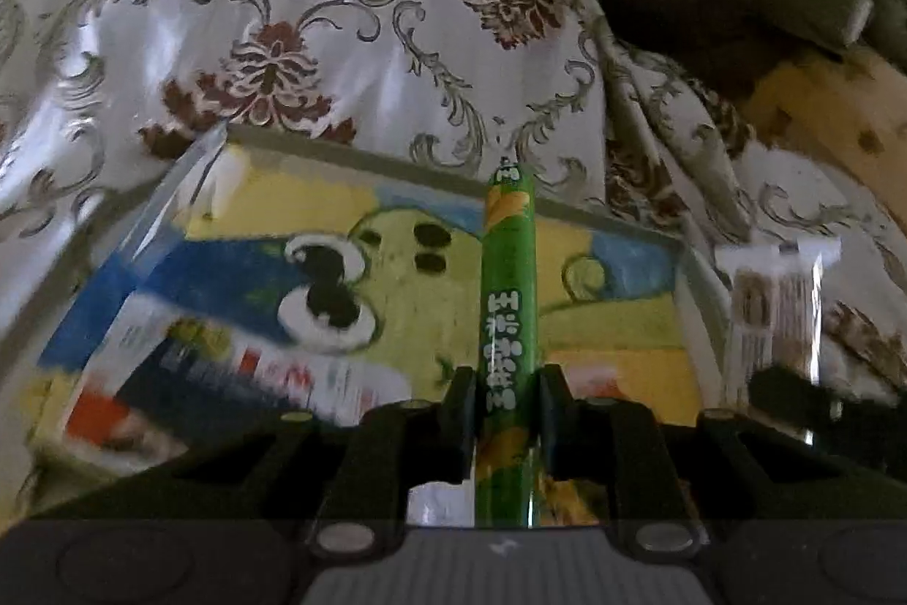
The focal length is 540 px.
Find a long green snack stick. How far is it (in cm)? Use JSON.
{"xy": [505, 475], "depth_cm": 12.5}
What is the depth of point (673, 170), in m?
0.51
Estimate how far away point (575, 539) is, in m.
0.06
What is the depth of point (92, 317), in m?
0.20
